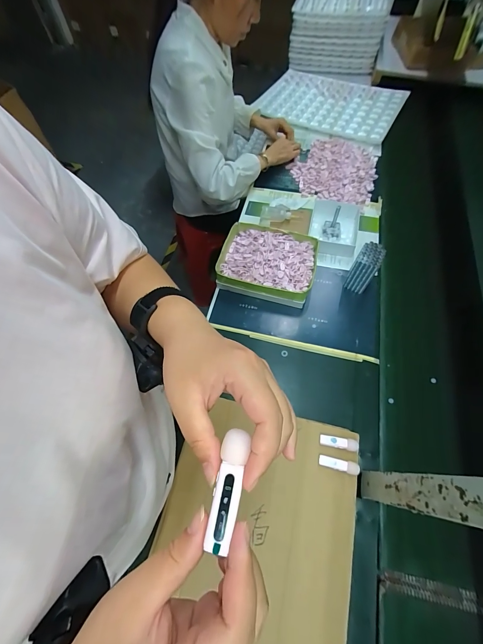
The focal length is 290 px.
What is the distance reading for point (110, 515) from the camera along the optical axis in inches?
9.44

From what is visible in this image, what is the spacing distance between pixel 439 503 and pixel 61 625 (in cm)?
35.1

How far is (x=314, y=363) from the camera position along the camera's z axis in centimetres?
64.5

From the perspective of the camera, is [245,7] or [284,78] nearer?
[245,7]

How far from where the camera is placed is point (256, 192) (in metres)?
0.900

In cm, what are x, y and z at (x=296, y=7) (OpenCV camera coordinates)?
(20.1, -114.0, 98.2)

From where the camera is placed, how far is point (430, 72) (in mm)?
977

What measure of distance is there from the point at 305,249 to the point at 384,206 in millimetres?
335

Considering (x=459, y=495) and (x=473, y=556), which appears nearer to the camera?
(x=459, y=495)

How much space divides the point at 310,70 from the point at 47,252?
1446 millimetres

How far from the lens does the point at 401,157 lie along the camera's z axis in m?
0.885

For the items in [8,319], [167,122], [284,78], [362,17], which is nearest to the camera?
[8,319]

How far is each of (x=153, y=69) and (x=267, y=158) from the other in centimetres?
37.2

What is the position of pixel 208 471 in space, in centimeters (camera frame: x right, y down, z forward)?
(-2.1, 9.3, 18.5)

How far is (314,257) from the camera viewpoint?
2.407ft

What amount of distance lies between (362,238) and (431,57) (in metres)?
0.750

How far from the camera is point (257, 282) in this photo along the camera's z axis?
2.269ft

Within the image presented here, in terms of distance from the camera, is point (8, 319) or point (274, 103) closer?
point (8, 319)

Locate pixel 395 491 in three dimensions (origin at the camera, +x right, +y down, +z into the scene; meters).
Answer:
(0.209, 0.228, 0.403)

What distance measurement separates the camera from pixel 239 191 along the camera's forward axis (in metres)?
0.860

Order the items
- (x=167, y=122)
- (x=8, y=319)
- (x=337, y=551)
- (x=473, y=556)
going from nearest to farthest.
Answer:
(x=8, y=319)
(x=337, y=551)
(x=473, y=556)
(x=167, y=122)

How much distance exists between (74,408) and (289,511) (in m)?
0.431

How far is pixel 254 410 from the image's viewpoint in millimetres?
178
